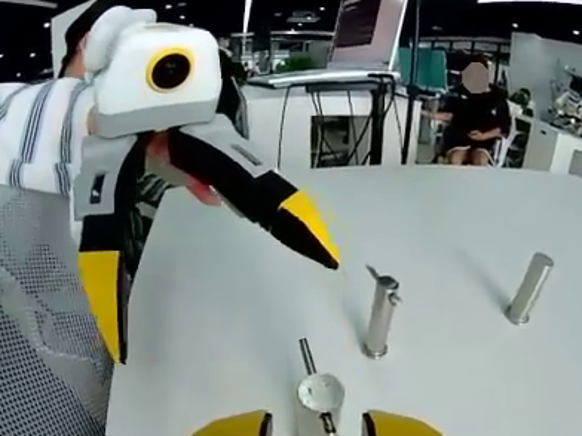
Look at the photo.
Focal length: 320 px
> Give the depth of the spot at pixel <447, 144> relative to the camera. Measure in cm. Answer in JSON.
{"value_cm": 207.3}
> How far is the spot at pixel <567, 343> from me, looking through this camera in cm? Answer in JSON.
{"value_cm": 18.0}
> Looking at this photo, what's the depth of the spot at pixel <394, 324> in cm? Answer in JSON.
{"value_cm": 22.4}
> Okay, the spot at pixel <429, 58> versus the spot at pixel <88, 355>: which one's closer to the camera? Answer in JSON.
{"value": "spot at pixel <88, 355>"}
